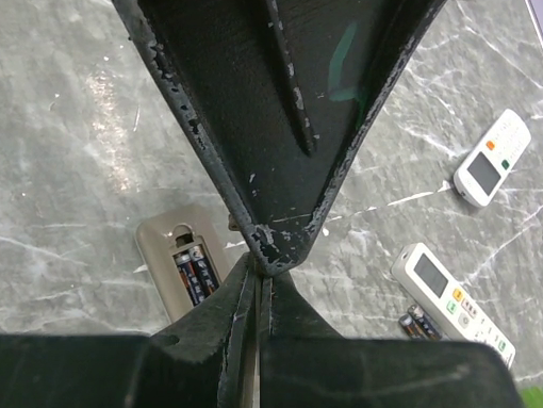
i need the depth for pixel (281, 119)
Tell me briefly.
9.3 cm from the camera.
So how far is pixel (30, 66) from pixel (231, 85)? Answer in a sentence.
It's about 24.7 cm.
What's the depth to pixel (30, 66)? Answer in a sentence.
The camera is 27.2 cm from pixel (30, 66).
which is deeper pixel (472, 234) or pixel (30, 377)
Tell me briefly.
Probably pixel (472, 234).
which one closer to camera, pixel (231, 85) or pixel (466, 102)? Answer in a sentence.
Pixel (231, 85) is nearer the lens.
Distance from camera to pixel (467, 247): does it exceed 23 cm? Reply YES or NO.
YES
